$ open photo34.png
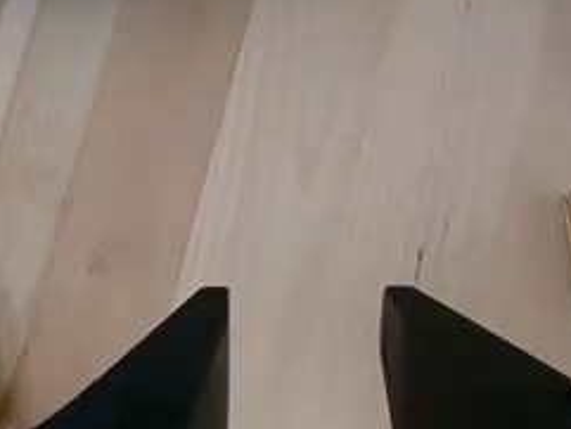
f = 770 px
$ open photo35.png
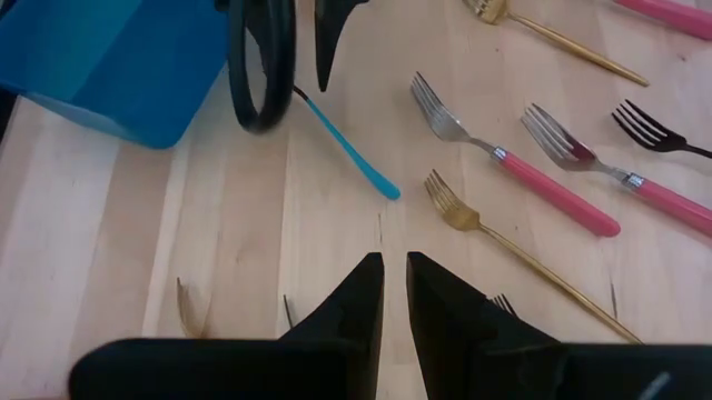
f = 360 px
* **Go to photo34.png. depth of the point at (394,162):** 24.5 cm
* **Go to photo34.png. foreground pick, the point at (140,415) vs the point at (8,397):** The point at (140,415)
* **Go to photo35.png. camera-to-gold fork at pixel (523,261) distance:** 26.3 cm
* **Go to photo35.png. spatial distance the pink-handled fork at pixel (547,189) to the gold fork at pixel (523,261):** 5.7 cm
